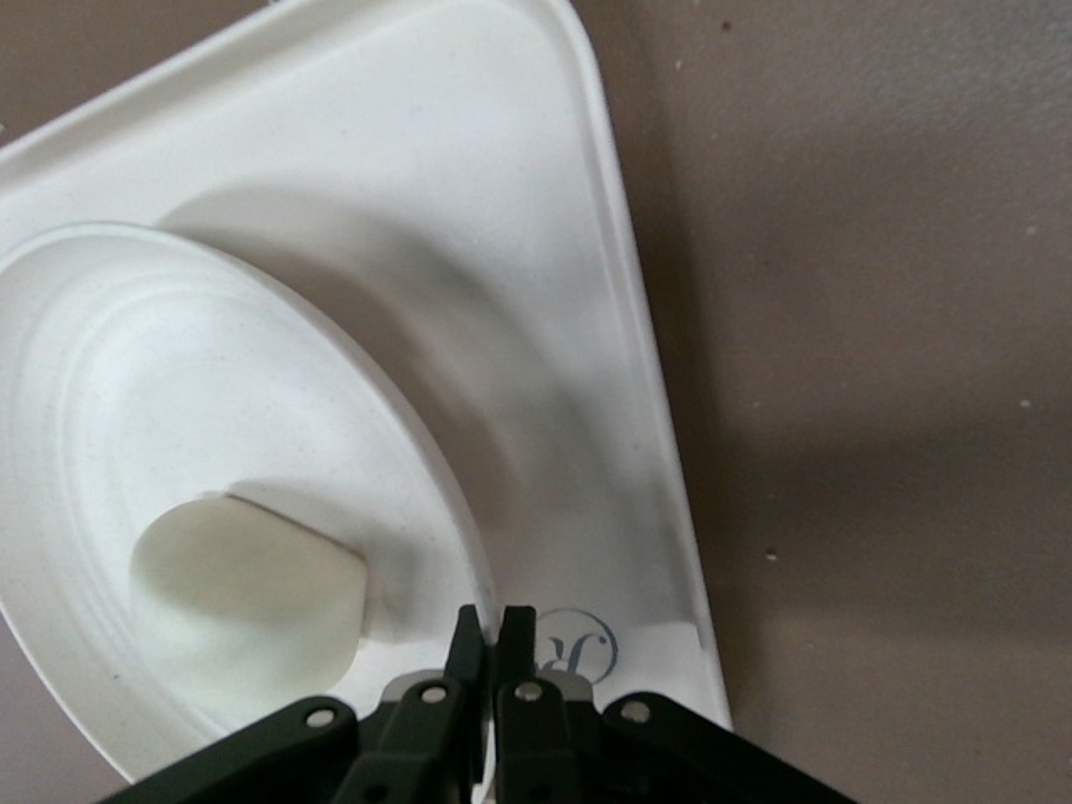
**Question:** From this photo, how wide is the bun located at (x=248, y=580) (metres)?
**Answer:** The bun located at (x=248, y=580): about 0.065m.

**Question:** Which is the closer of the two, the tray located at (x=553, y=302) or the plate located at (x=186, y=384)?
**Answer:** The tray, it seems.

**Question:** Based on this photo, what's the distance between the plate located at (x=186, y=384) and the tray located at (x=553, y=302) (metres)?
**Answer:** They're about 0.118m apart.

